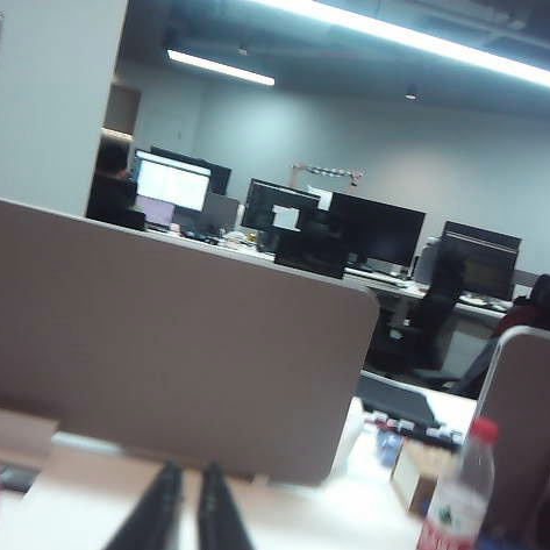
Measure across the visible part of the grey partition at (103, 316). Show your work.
Actual span ≈ 32.3 cm
Endpoints: (76, 431), (124, 230)
Apparent span = sqrt((124 - 76)^2 + (431 - 230)^2) = 207 px
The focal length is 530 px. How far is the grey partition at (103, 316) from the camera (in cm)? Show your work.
Depth = focal length * actual span / apparent span = 530 * 32.3 / 207 = 82.7 cm
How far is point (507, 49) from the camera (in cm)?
450.3
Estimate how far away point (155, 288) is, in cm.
77.3
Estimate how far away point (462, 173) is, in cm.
524.9
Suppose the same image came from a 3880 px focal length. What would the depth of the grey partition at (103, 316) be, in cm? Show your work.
Depth = focal length * actual span / apparent span = 3880 * 32.3 / 207 = 605.4 cm
